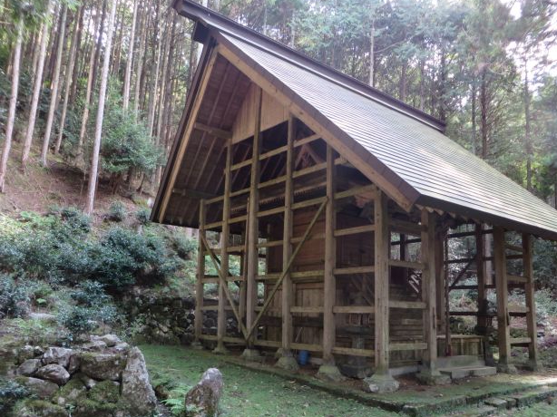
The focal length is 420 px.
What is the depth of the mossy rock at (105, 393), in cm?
460.9
